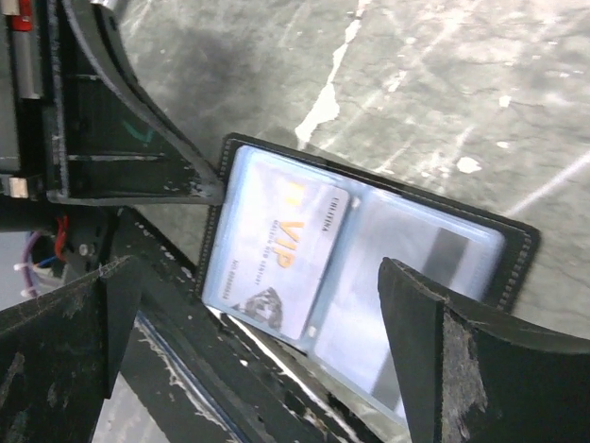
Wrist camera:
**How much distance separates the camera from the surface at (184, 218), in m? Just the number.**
0.287

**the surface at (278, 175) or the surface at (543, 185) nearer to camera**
surface at (543, 185)

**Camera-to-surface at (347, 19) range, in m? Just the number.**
0.211

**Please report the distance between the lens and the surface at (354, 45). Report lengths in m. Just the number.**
0.209

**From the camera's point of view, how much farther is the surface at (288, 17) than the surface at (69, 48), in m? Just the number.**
0.045

